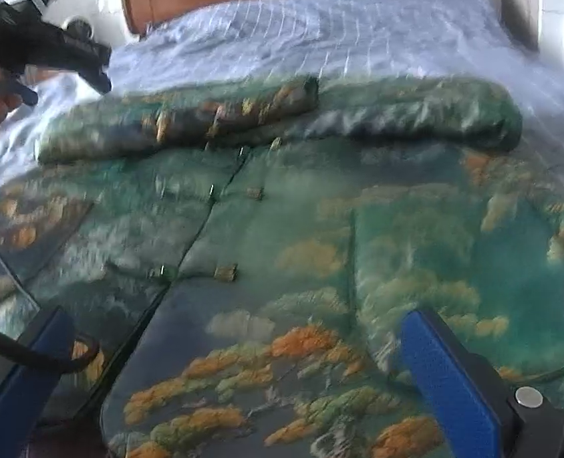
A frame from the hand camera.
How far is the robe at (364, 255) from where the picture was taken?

Approximately 236 millimeters

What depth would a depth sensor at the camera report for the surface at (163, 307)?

Approximately 212 millimeters

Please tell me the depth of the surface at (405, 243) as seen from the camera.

Approximately 239 millimeters

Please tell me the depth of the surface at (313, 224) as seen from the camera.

Approximately 269 millimeters

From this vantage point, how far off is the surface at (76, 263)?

Approximately 252 millimeters

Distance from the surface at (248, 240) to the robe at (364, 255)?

Approximately 74 millimeters

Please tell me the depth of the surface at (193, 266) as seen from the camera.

Approximately 244 millimeters

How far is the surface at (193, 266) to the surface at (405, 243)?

Approximately 128 millimeters

